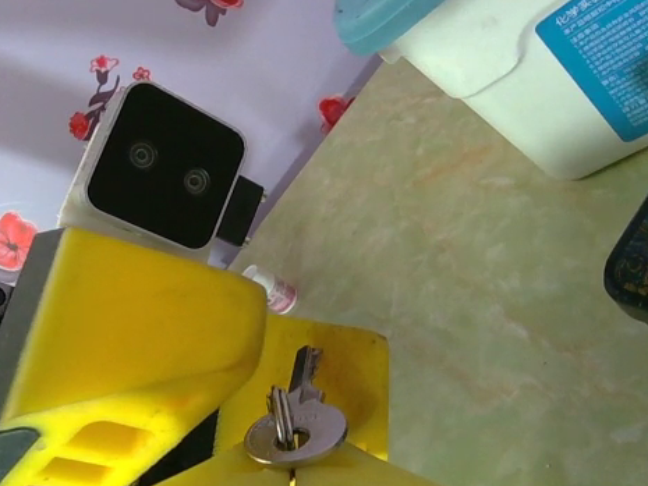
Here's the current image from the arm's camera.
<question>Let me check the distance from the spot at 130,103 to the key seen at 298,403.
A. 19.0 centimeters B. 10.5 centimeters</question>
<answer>B</answer>
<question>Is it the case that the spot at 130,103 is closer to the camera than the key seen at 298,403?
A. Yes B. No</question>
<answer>B</answer>
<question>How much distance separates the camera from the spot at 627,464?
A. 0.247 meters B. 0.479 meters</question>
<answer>A</answer>
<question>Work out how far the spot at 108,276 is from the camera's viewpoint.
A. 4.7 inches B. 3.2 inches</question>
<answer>B</answer>
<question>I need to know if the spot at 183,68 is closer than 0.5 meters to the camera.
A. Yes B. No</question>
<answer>B</answer>
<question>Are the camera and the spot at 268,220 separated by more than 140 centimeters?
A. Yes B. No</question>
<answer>B</answer>
